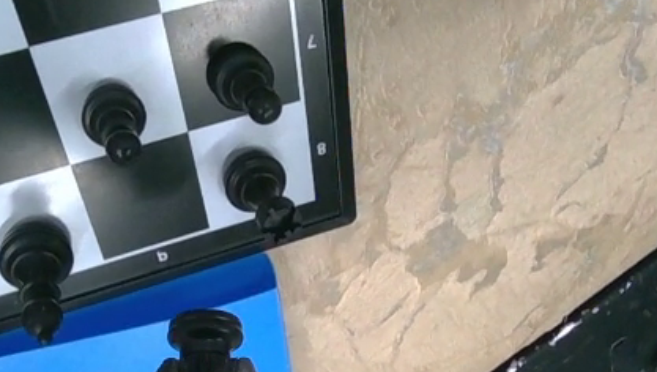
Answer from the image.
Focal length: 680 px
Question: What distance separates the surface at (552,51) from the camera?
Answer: 23.2 centimetres

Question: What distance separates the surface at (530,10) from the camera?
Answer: 22.1 centimetres

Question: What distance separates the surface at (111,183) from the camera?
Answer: 17.5 centimetres

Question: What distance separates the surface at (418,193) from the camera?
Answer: 24.0 centimetres

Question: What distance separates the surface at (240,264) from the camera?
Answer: 21.3 centimetres

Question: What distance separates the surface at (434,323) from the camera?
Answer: 28.0 centimetres

